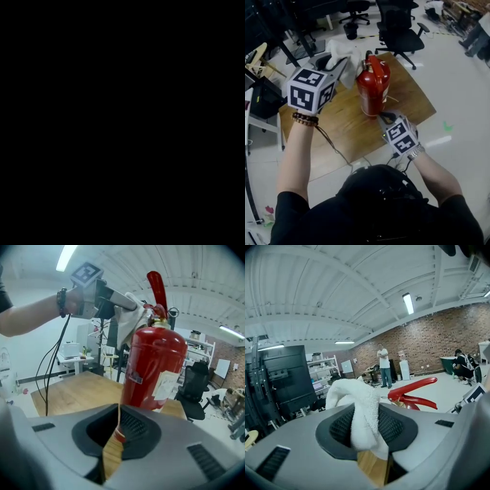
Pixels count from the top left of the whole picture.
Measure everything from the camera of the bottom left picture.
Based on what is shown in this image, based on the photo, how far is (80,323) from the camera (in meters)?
1.798

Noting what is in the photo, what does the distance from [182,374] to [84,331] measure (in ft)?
15.134

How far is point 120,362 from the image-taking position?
1201 mm

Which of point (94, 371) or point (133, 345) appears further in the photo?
point (94, 371)

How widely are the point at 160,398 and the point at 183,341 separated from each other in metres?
0.117

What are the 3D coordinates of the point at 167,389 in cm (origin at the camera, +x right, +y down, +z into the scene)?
(8.5, 4.2, 12.2)

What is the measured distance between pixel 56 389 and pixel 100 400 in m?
0.345

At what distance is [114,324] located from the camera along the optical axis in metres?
1.292

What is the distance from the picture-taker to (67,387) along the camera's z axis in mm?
458

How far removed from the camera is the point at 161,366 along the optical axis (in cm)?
11.1

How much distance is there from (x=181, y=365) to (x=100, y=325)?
1421mm

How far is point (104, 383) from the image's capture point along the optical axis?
24.70 inches

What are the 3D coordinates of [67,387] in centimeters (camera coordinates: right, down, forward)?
(-41.8, 15.5, 45.9)

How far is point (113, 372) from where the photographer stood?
273.6cm

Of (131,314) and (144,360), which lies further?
(131,314)

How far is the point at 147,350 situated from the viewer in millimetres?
116

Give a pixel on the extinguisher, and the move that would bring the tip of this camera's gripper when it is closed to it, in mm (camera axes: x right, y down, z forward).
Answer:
(153, 366), offset (64, -53, 9)

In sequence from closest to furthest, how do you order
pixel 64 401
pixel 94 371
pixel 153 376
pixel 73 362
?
1. pixel 153 376
2. pixel 64 401
3. pixel 73 362
4. pixel 94 371
